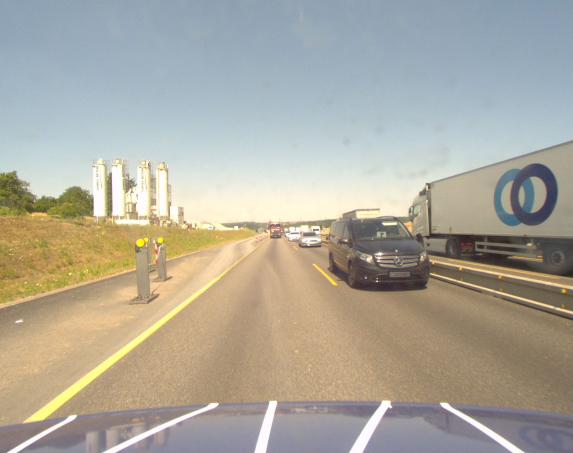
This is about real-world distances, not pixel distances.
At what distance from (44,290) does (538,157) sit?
16553 millimetres

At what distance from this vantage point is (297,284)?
1043cm

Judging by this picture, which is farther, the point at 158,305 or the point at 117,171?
the point at 117,171

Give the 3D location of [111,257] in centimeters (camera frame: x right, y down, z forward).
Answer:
(-1116, 198, 2058)

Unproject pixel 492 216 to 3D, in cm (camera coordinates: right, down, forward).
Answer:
(779, -37, 1309)

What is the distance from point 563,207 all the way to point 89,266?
20339 millimetres

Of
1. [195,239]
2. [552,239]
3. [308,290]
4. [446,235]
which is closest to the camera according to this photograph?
[308,290]

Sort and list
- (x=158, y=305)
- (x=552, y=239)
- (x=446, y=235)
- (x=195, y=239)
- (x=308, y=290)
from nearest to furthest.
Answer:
(x=158, y=305) → (x=308, y=290) → (x=552, y=239) → (x=446, y=235) → (x=195, y=239)

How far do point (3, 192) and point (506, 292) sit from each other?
100240mm

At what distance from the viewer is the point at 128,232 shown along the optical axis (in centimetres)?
2907

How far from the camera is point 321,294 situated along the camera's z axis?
28.8 feet

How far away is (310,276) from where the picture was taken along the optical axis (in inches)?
476

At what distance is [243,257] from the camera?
853 inches

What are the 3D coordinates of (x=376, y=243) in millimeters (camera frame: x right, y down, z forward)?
(2667, 531, 10185)

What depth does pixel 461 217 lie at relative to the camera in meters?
15.2

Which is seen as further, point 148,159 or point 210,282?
point 148,159

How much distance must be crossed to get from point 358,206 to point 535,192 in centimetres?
2390

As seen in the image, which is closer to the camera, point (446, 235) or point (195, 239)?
point (446, 235)

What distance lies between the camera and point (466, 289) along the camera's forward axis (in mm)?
8341

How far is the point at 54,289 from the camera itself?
1123cm

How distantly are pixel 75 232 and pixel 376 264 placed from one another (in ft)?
65.5

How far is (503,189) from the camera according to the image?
12.5 meters

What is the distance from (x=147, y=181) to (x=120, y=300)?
7644cm
